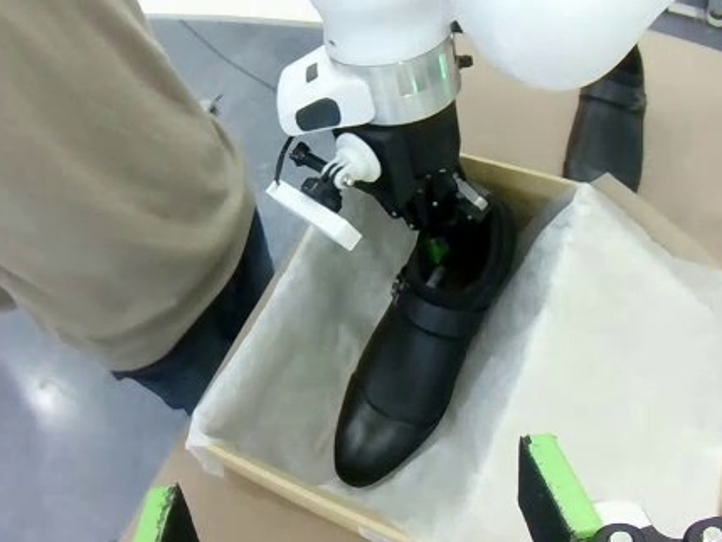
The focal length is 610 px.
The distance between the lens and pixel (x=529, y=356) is forty-four centimetres.
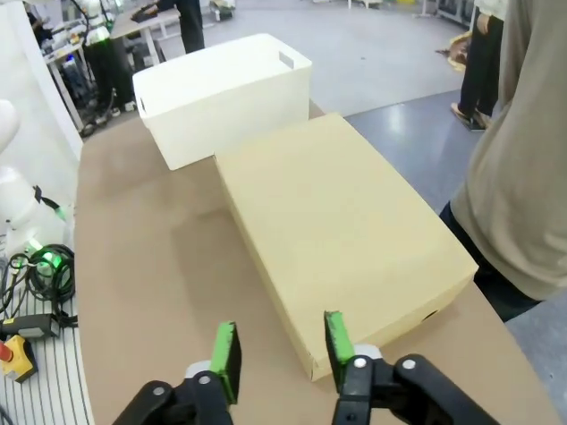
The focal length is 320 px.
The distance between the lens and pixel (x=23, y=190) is fifty-nine centimetres.
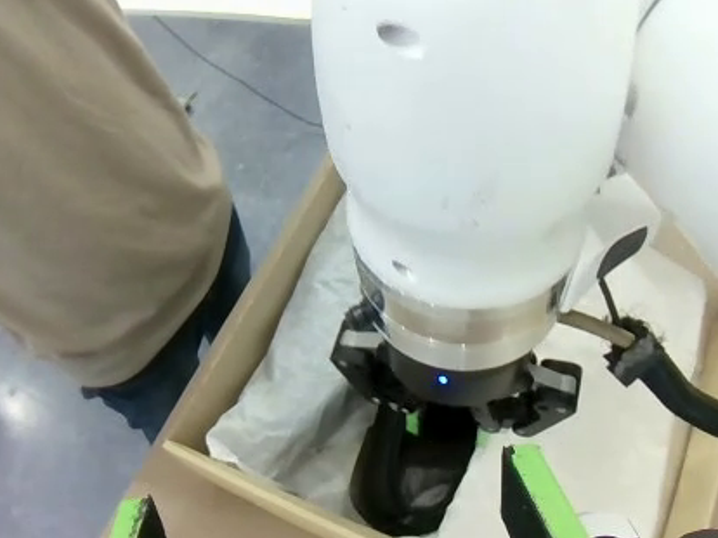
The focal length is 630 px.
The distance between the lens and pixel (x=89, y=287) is sixty-one centimetres.
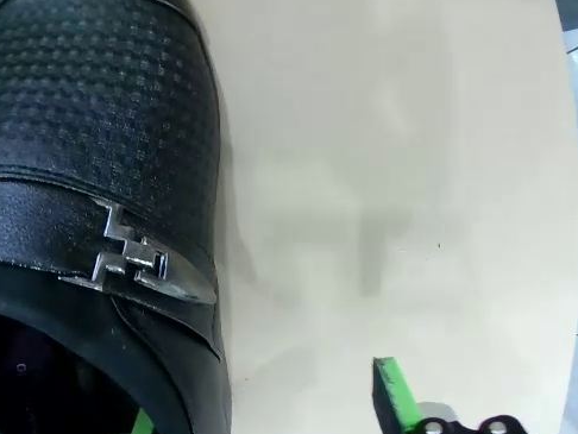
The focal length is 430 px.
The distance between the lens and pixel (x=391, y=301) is eighteen centimetres.
